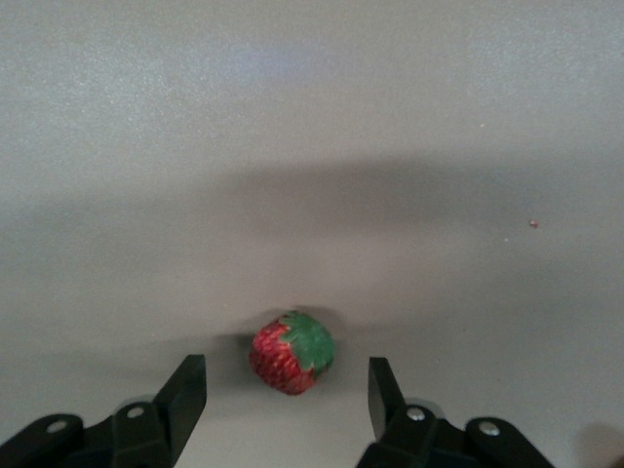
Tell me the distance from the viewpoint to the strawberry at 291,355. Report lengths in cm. 14.9 cm
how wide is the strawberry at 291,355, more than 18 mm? yep
